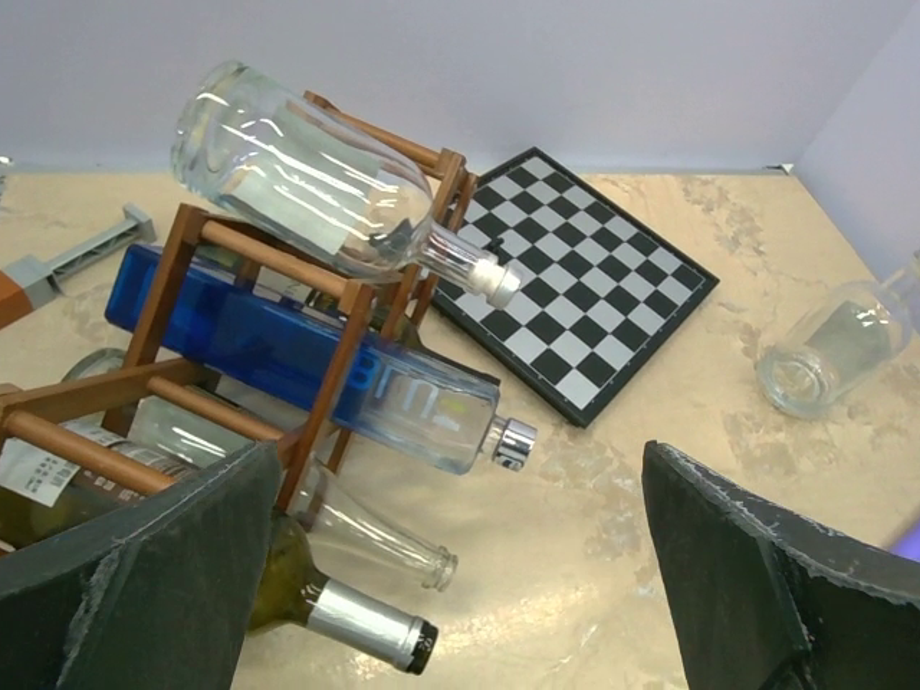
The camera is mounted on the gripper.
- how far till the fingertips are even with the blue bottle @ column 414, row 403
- ~172mm
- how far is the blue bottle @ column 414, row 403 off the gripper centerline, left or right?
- 45mm left
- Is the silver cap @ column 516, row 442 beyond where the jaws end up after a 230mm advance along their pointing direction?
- No
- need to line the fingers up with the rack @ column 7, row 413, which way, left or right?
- Left
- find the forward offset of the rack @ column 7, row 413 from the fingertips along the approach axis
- ~84mm
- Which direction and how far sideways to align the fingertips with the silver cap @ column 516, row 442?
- 24mm right
